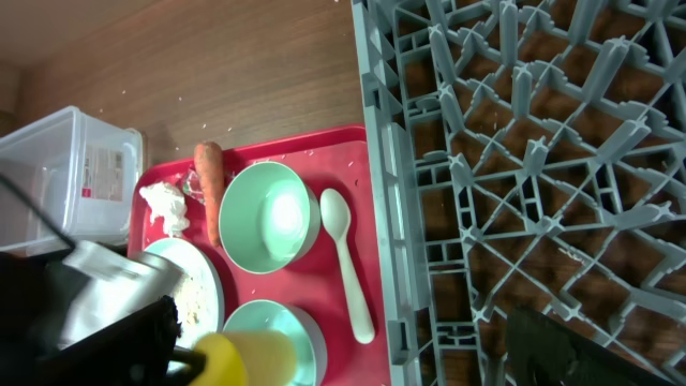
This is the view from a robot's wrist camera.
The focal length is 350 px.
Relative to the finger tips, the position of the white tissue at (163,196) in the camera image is higher.
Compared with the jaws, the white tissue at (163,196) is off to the left.
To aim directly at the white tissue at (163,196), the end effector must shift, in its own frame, down.
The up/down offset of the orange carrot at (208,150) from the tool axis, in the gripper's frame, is 58 mm down.
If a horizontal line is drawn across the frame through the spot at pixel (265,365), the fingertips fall above it.
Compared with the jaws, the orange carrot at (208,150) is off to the left.
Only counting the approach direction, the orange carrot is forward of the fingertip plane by 332 mm.
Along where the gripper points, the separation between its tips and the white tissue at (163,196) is 334 mm.
